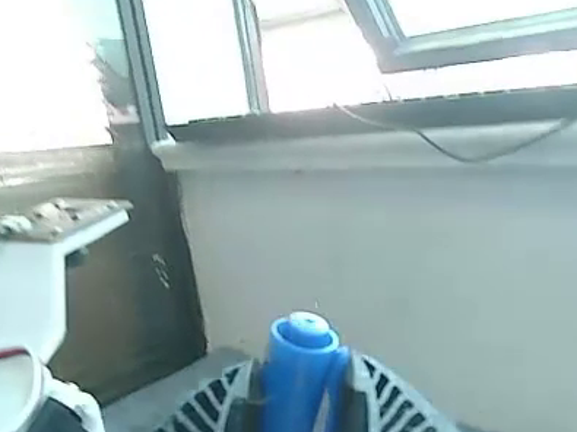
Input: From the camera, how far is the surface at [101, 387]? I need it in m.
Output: approx. 0.834 meters
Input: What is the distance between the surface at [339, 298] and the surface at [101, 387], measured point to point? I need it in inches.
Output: approx. 13.5 inches
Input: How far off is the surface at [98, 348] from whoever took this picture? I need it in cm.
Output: approx. 83.2 centimeters
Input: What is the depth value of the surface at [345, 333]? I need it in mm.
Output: approx. 702 millimeters
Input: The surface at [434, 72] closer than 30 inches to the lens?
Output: no
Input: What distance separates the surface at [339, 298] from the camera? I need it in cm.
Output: approx. 69.8 centimeters
